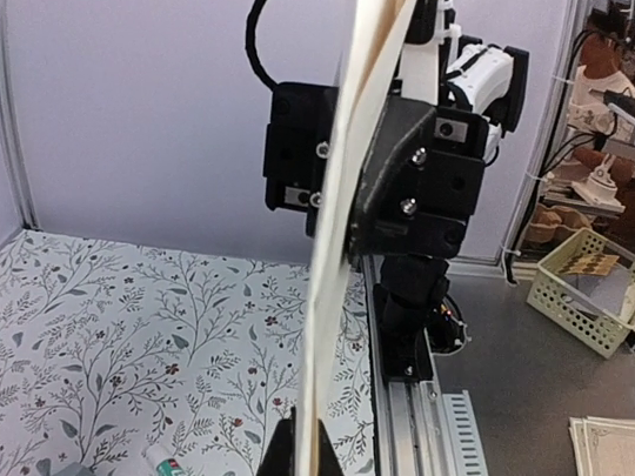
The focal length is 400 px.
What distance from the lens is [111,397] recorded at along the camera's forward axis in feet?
1.368

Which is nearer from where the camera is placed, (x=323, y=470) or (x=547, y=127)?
(x=323, y=470)

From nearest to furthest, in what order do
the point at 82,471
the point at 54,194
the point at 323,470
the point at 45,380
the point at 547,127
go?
1. the point at 323,470
2. the point at 82,471
3. the point at 45,380
4. the point at 547,127
5. the point at 54,194

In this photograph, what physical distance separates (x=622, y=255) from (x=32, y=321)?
43.85 inches

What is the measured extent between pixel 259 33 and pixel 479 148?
1.653 feet

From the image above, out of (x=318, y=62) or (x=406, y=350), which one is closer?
(x=406, y=350)

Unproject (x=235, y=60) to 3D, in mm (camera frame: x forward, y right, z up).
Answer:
(585, -128, 281)

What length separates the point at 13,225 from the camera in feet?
2.284

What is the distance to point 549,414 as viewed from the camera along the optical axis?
45.3 centimetres

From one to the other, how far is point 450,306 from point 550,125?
1.174 ft

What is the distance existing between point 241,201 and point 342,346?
325 millimetres

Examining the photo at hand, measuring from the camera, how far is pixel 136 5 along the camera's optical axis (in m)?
0.532

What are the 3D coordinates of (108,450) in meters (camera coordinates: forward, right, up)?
(0.357, -0.226, -0.236)

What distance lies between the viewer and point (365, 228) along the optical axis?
0.106 m

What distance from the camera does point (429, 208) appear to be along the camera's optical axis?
0.579ft

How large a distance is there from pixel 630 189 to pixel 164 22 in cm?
352.7

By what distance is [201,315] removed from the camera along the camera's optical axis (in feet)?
1.849

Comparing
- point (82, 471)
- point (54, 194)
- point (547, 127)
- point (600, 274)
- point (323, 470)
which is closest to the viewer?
point (323, 470)

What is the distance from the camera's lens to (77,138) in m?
0.654

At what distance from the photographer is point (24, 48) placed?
0.557 meters

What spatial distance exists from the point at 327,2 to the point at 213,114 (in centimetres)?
26.0

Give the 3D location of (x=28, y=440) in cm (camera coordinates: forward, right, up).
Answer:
(33.8, -32.9, -23.6)

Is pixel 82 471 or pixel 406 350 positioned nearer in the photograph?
pixel 82 471
